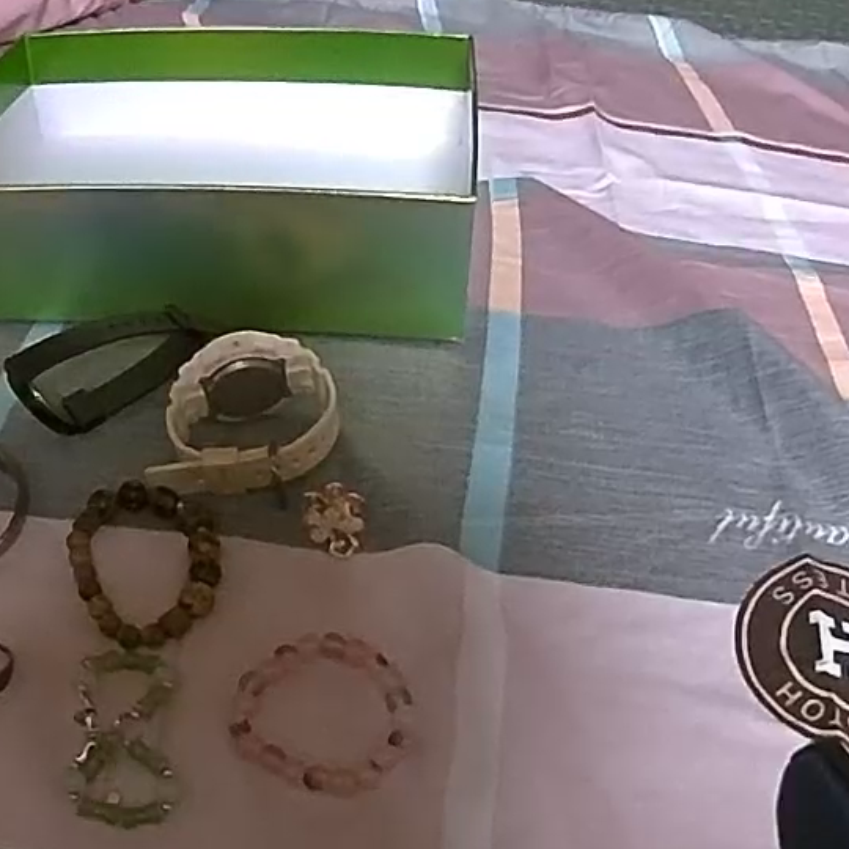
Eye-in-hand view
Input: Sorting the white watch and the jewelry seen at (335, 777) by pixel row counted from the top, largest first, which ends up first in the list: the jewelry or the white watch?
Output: the jewelry
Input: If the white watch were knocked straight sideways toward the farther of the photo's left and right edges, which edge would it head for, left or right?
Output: right
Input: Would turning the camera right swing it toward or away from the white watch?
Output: away from
